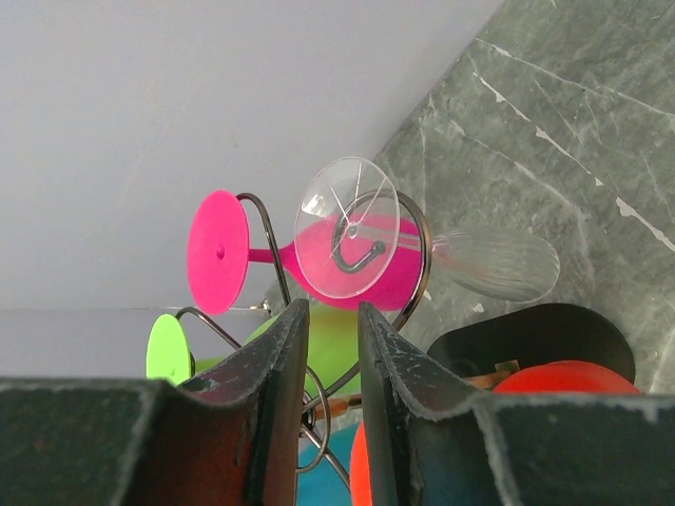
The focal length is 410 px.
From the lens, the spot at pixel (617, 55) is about 408 mm away.
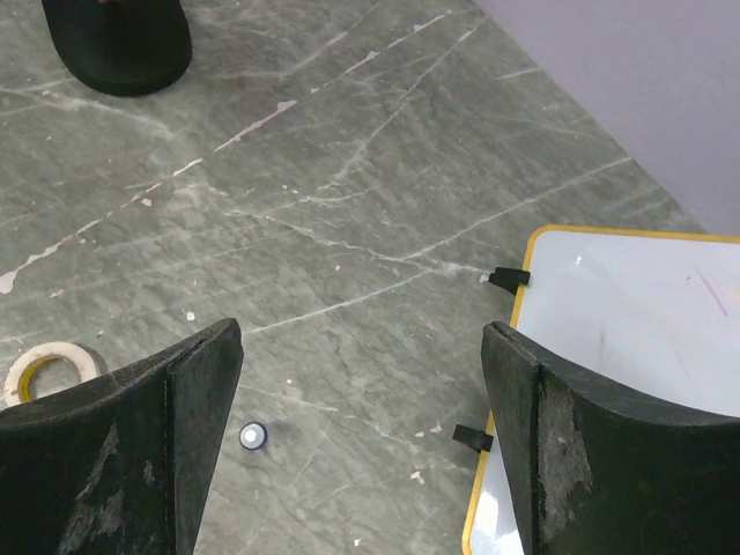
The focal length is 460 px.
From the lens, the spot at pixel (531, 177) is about 487 mm away.
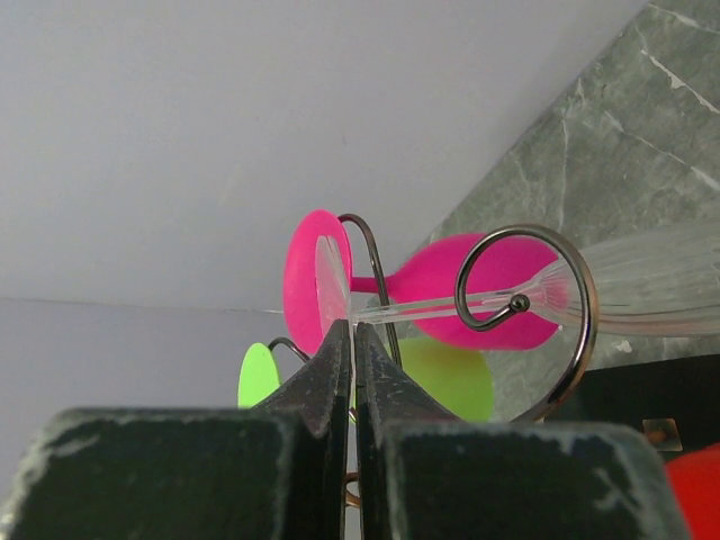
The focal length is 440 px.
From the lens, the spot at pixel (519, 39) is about 435 mm away.
